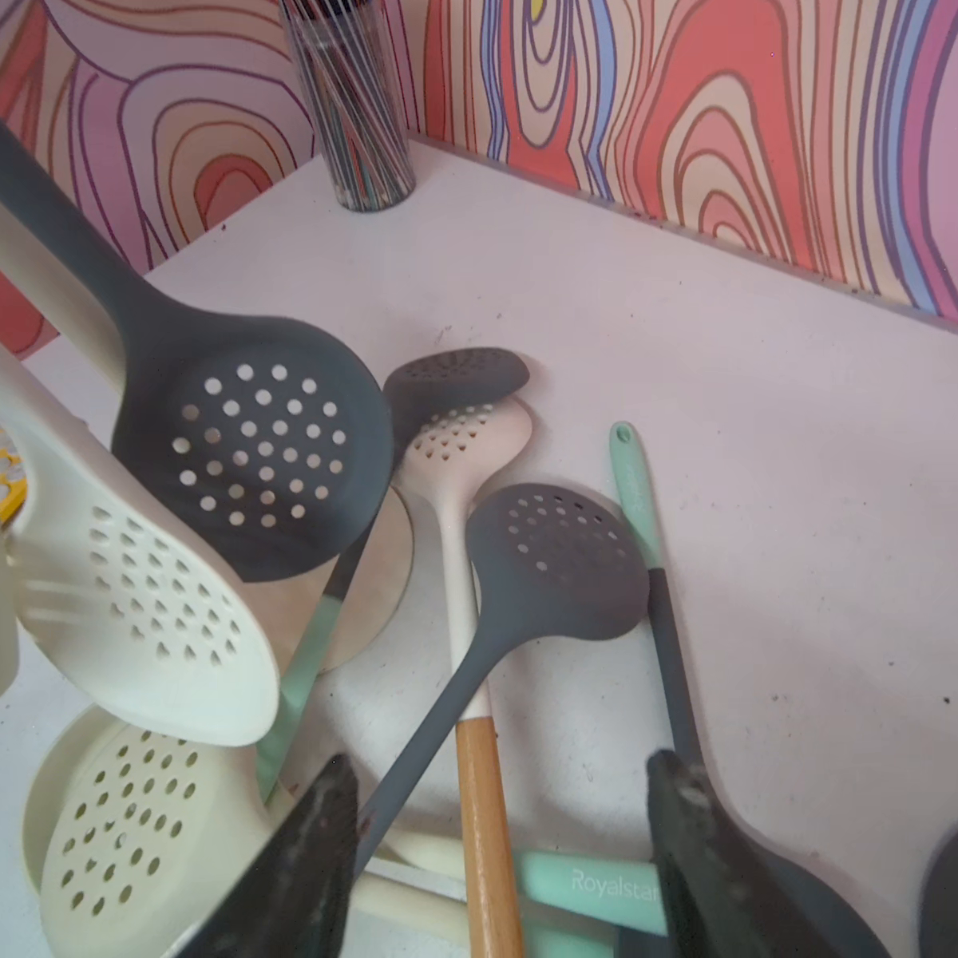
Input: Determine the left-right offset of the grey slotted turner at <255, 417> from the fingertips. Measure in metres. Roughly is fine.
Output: left: 0.10 m
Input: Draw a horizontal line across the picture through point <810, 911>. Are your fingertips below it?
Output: no
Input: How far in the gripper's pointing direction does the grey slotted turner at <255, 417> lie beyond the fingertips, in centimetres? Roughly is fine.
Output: 14 cm
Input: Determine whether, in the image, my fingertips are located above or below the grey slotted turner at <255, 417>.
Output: below
